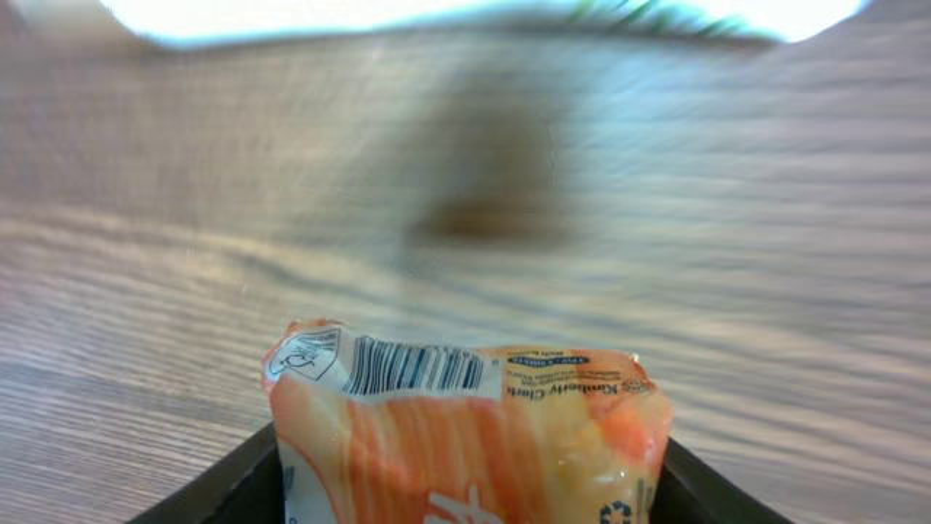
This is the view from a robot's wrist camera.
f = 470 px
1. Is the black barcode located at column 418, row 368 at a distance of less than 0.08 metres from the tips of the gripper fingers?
yes
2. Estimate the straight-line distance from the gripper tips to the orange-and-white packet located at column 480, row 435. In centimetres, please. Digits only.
3.4
